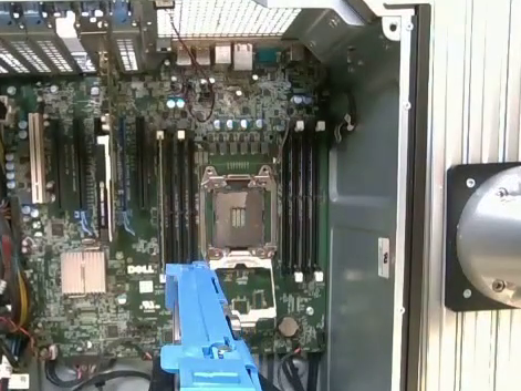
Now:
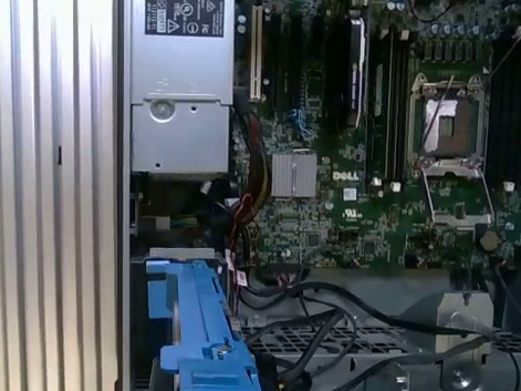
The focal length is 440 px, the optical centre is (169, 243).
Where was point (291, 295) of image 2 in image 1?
[93, 384]
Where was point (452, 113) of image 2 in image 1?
[244, 204]
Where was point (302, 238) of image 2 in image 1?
[102, 330]
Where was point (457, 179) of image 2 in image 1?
[252, 269]
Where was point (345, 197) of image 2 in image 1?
[141, 290]
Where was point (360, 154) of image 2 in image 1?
[153, 247]
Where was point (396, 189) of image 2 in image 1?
hidden
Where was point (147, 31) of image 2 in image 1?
out of view
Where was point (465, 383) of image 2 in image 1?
out of view
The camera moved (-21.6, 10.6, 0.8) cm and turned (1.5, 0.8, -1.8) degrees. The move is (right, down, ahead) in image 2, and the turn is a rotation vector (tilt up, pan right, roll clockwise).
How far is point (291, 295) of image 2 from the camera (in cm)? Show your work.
Match in image 1: (93, 384)
Lens distortion: small
Without the rotation = (93, 384) rotated by (-1.5, -0.8, 1.8) degrees = (81, 395)
Disparity in x = 81 − 291 = -210 px
Pixels from centre = 81 − 169 = -88 px
Depth = (focal length × move right − pixels from centre × move ahead) ÷ disparity = (440 × (-21.6) − (-88) × 0.8) ÷ (-210) = (-9504 − (-70.4)) ÷ (-210) = -9433.6 ÷ (-210) = 44.9 cm
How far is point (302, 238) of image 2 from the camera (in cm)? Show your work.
Match in image 1: (102, 330)
Lens distortion: small
Without the rotation = (102, 330) rotated by (-1.5, -0.8, 1.8) degrees = (92, 340)
Disparity in x = 92 − 302 = -210 px
Pixels from centre = 92 − 169 = -77 px
Depth = (focal length × move right − pixels from centre × move ahead) ÷ disparity = (440 × (-21.6) − (-77) × 0.8) ÷ (-210) = (-9504 − (-61.6)) ÷ (-210) = -9442.4 ÷ (-210) = 45.0 cm
